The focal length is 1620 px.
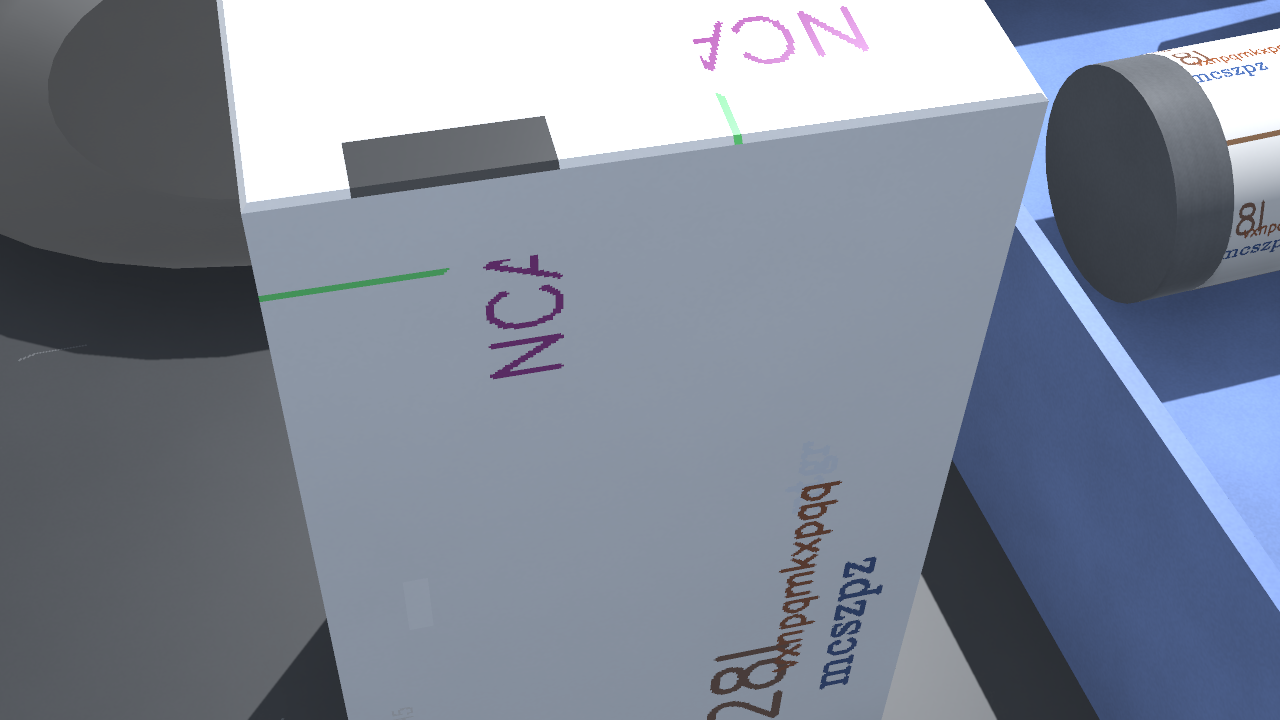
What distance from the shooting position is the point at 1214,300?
413 mm

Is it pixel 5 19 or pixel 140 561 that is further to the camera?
pixel 5 19

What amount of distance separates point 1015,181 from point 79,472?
24.7cm

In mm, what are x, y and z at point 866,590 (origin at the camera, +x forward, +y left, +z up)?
(266, -37, -38)

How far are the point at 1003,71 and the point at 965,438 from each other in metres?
0.184

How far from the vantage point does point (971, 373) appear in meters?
0.230

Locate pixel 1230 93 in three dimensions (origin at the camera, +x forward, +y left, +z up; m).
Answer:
(0.376, -0.137, 0.062)

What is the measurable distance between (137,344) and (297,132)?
9.05 inches

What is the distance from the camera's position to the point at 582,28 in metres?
0.199

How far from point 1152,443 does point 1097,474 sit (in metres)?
0.024

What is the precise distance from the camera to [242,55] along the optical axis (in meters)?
0.194

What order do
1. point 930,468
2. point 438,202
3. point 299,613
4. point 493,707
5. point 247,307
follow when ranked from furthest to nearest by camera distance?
point 247,307 → point 299,613 → point 493,707 → point 930,468 → point 438,202

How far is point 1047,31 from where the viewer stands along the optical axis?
488 millimetres

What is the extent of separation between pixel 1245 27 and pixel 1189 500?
0.851 ft

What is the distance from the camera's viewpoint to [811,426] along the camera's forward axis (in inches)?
9.05

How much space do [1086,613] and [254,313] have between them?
0.695ft

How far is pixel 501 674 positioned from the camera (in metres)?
0.259

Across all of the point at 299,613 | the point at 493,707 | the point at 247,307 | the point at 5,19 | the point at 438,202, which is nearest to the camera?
the point at 438,202

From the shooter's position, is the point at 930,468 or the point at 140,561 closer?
the point at 930,468

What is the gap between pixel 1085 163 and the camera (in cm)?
40.5

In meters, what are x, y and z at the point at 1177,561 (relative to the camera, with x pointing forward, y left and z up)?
(0.291, -0.097, -0.036)

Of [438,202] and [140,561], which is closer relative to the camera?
[438,202]

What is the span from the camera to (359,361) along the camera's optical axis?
0.198 m
